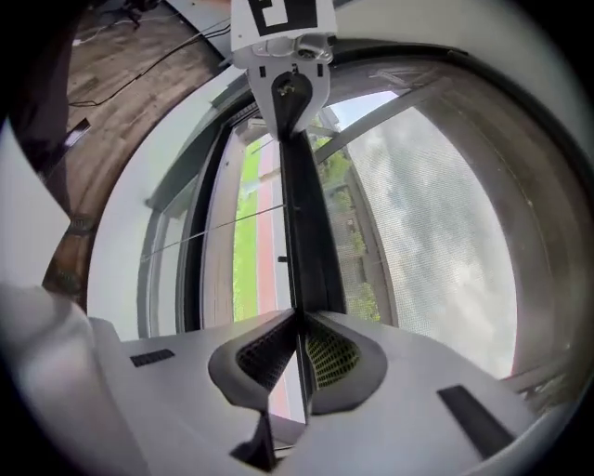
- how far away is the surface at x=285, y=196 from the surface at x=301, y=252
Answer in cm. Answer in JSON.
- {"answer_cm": 6.2}
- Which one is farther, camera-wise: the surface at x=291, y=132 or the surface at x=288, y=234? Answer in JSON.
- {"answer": "surface at x=291, y=132"}
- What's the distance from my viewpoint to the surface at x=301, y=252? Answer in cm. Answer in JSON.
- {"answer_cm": 12.6}
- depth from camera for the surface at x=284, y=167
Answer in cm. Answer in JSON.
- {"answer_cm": 15.4}
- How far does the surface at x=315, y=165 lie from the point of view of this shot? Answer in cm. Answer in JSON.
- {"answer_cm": 14.4}
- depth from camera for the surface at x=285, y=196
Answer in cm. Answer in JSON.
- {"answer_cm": 14.3}
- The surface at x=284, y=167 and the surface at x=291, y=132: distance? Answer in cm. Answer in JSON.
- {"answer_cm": 5.8}
